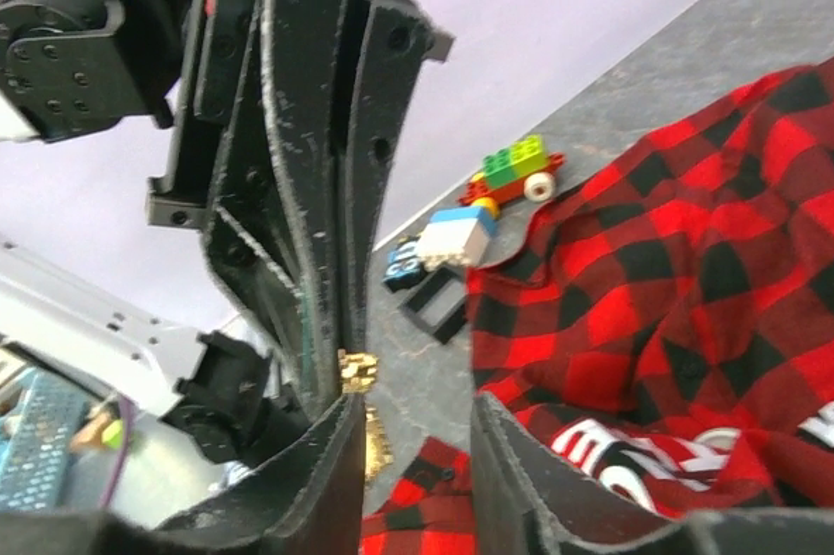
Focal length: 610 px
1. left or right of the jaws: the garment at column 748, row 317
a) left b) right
b)
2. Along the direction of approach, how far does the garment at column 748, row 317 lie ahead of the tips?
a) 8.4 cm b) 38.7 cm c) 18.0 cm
c)
